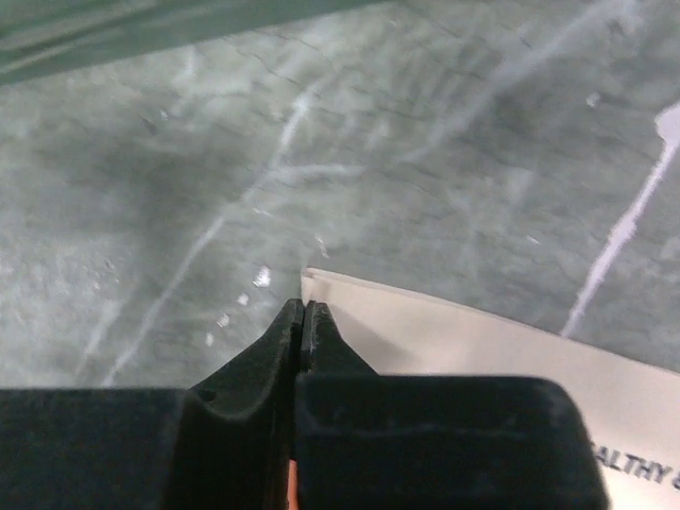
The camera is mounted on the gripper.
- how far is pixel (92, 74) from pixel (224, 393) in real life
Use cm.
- 11.6 centimetres
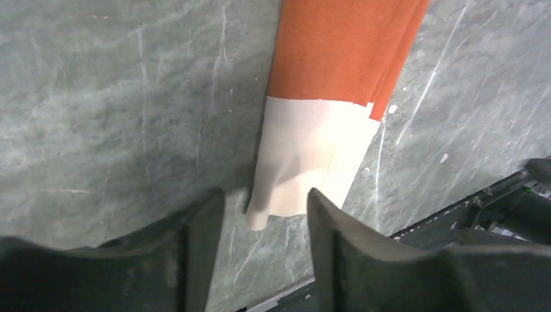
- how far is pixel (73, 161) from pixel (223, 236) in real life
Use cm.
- 8.8 centimetres
